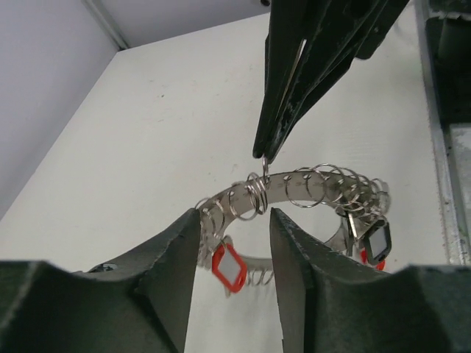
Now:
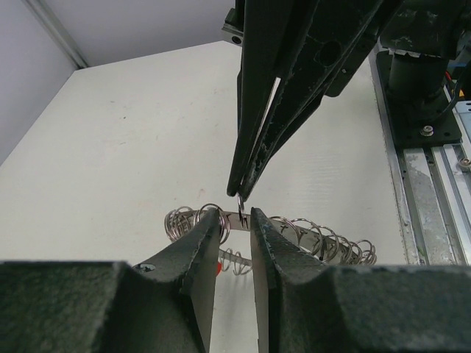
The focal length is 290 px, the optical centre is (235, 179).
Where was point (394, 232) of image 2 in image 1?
[433, 210]
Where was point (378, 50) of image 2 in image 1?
[428, 16]
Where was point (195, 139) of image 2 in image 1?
[229, 115]
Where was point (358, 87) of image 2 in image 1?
[402, 58]
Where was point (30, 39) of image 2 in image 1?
[77, 23]
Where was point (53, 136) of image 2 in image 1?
[98, 115]
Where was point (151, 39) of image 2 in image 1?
[189, 17]
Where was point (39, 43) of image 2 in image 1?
[85, 27]
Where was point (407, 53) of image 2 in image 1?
[460, 16]
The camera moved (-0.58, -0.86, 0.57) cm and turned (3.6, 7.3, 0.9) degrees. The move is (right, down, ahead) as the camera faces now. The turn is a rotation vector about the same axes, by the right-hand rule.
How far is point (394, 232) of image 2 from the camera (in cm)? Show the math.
In image 1: (433, 210)
Lens distortion: small
Without the rotation = (433, 210) rotated by (-3.6, -7.3, -0.9) degrees = (385, 223)
Shift in x = 385 - 394 = -9 px, too small to triangulate
Estimated depth: about 29.4 cm
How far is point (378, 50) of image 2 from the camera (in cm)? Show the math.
In image 1: (428, 16)
Lens distortion: small
Without the rotation = (428, 16) rotated by (-3.6, -7.3, -0.9) degrees = (372, 47)
Shift in x = 372 - 378 = -6 px, too small to triangulate
Estimated depth: about 47.2 cm
